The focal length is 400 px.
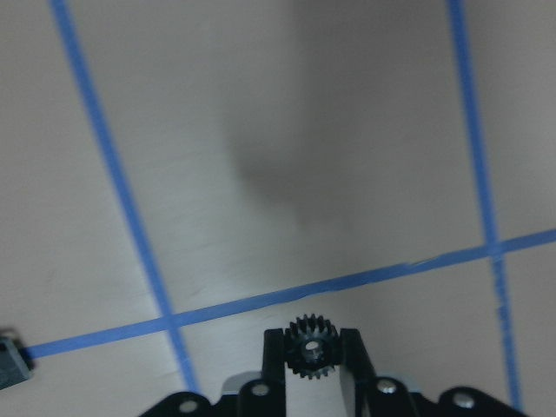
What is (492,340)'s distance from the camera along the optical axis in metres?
0.310

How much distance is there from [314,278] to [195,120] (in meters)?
0.138

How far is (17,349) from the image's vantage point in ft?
0.951

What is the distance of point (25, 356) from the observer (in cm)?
29.1

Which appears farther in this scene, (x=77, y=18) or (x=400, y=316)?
(x=400, y=316)

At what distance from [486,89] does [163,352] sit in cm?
29.3

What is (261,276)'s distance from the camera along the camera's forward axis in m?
0.289

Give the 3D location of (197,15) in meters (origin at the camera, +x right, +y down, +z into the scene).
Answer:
(-0.051, -0.121, 0.250)

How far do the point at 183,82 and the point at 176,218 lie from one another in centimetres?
9.0

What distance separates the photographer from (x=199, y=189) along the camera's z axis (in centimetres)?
27.3

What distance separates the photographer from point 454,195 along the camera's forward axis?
0.933 ft

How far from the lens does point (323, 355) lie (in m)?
0.135

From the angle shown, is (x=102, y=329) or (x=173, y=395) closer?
(x=173, y=395)

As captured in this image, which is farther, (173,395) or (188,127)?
(188,127)

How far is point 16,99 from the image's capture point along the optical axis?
255mm

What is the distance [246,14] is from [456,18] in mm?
135

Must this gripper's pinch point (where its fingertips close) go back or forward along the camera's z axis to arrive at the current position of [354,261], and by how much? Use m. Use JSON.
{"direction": "forward", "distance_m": 0.130}

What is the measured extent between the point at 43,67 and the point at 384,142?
22.4 centimetres

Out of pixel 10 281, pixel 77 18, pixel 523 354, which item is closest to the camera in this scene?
pixel 77 18

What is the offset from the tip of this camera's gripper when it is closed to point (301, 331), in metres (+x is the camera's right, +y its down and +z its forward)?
(-0.004, -0.011, -0.007)

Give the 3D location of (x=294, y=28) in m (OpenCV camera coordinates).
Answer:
(0.009, -0.115, 0.255)

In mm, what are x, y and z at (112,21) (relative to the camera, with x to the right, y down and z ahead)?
(-104, -117, 248)

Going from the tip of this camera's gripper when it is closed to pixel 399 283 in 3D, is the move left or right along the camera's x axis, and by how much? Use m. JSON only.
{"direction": "right", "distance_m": 0.075}

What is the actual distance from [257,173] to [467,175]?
0.147 m

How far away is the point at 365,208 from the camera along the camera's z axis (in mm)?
283

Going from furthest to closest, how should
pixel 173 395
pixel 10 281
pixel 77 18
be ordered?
pixel 10 281 → pixel 77 18 → pixel 173 395

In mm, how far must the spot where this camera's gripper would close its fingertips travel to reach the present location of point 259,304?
136
